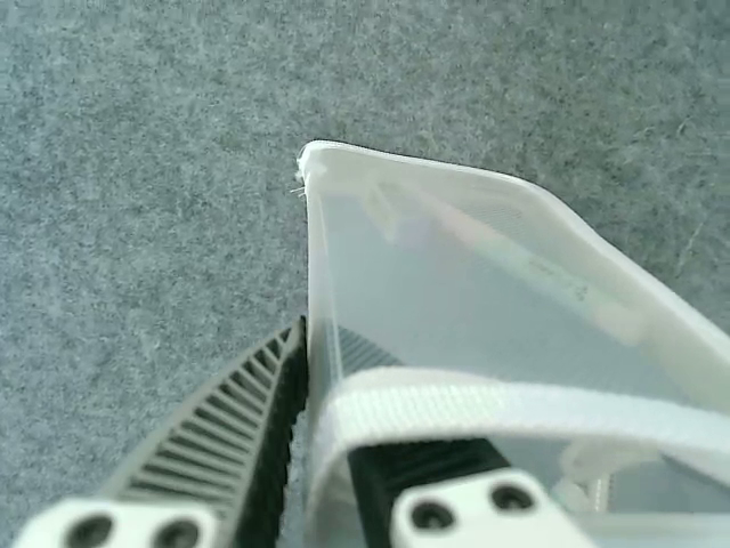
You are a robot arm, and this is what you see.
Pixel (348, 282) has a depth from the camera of 26.5cm.
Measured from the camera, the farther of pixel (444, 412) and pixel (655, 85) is pixel (655, 85).
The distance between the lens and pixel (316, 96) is 27.1cm.
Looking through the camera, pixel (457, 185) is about 27.6cm away.
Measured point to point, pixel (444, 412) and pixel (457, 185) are 20.9cm apart.
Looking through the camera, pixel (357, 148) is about 27.3cm away.
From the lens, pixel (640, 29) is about 29.0cm away.
